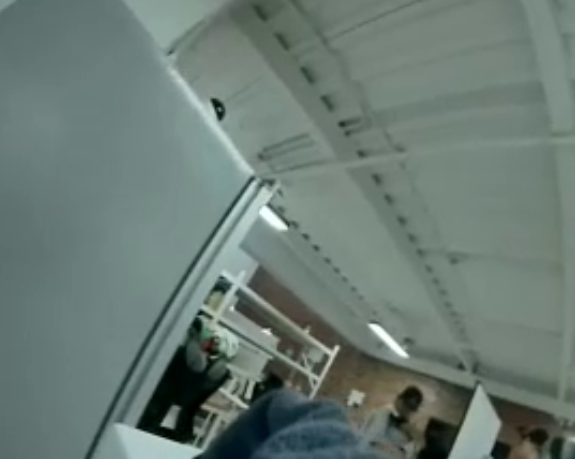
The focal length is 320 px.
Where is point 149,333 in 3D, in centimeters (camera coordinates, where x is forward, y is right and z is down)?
(52.5, -24.5, 17.1)

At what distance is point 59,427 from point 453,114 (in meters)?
2.144

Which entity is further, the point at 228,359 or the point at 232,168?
the point at 228,359

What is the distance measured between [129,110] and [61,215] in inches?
7.21

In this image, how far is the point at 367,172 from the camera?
2.540 m

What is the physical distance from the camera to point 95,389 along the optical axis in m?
0.451

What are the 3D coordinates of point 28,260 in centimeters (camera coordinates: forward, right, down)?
(38.7, -35.1, 2.2)

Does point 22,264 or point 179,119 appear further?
point 179,119

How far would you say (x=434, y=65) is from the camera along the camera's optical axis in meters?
1.622

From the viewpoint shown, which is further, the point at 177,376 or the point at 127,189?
the point at 177,376

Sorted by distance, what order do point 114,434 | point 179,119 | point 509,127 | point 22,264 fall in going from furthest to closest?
1. point 509,127
2. point 179,119
3. point 22,264
4. point 114,434

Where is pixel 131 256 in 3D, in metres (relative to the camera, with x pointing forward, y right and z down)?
(0.501, -0.249, 0.034)

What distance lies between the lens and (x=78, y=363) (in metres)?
0.433

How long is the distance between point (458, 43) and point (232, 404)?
3.254 meters

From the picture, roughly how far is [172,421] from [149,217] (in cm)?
179.1

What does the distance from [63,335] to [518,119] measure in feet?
6.748

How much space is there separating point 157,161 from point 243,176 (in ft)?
0.588

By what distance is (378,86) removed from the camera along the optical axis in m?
1.931

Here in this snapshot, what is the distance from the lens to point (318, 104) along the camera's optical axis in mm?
2233

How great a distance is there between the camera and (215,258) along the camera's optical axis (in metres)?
0.611

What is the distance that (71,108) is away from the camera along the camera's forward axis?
41.8 cm

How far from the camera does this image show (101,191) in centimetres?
46.2

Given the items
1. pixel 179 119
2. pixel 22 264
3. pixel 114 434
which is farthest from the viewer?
pixel 179 119
